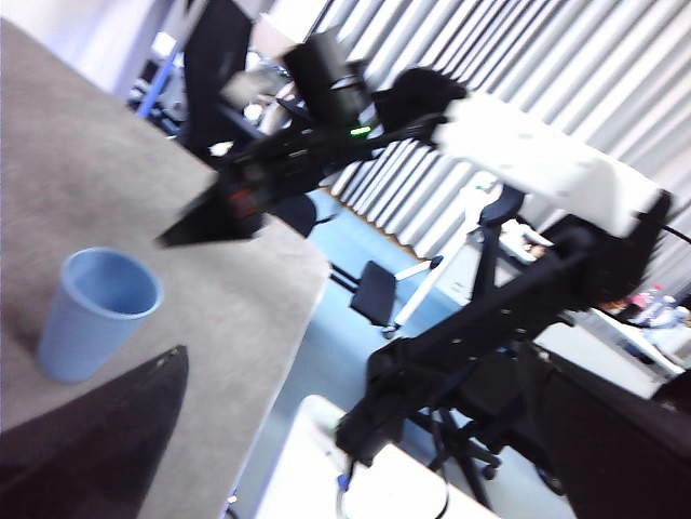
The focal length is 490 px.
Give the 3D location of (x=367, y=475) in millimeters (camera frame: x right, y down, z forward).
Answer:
(17, 263, 603)

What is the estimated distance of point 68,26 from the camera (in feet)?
3.511

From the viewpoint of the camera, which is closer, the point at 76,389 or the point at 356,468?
the point at 76,389

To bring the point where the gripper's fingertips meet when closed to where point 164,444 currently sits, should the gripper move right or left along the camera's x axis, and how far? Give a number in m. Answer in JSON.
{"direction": "left", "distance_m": 0.045}

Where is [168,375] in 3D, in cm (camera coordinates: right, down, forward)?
(-4.4, 2.8, 11.7)

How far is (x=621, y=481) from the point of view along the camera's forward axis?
0.300ft

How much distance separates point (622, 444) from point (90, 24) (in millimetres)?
1350

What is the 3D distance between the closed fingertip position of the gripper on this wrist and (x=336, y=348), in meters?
2.280

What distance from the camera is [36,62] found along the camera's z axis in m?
0.853

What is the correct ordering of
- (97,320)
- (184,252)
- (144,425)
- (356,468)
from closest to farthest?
(144,425)
(97,320)
(356,468)
(184,252)

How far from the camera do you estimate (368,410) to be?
0.610m

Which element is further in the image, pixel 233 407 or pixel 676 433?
pixel 233 407

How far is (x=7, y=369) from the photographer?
434 millimetres

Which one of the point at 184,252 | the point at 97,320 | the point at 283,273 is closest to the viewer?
the point at 97,320

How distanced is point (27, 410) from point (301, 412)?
0.302m

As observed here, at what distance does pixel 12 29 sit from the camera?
88.5 cm

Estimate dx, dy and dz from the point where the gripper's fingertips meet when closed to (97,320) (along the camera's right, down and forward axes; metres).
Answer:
(-0.214, 0.024, 0.280)

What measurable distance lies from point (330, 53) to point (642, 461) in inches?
14.94

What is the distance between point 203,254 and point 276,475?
348 mm

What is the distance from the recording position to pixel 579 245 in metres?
0.499

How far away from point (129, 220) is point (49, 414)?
0.658m

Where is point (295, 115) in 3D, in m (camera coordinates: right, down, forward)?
(-0.053, -0.131, 0.443)

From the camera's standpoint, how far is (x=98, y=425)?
92 mm

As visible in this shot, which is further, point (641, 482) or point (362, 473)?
point (362, 473)

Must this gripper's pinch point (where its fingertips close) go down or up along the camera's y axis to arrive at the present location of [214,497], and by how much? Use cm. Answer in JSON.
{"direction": "down", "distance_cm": 19.6}

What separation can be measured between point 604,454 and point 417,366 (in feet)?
1.646

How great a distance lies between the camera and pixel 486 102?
0.441 m
